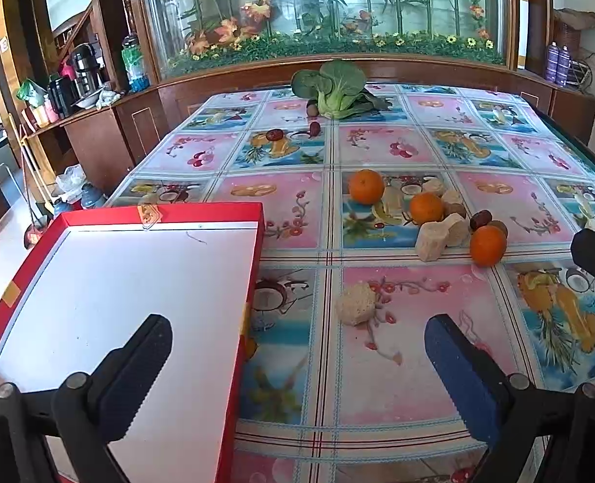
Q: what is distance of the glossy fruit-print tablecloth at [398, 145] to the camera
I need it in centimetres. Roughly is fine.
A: Close to 39 centimetres.
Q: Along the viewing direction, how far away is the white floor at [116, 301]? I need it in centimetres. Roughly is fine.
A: Its depth is about 22 centimetres.
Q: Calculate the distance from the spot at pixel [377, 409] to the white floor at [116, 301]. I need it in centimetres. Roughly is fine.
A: ~22 centimetres
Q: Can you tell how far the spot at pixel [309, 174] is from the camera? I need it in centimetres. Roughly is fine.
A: About 35 centimetres from the camera.
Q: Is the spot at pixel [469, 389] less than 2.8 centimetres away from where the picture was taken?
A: no
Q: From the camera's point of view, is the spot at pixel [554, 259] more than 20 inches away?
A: no
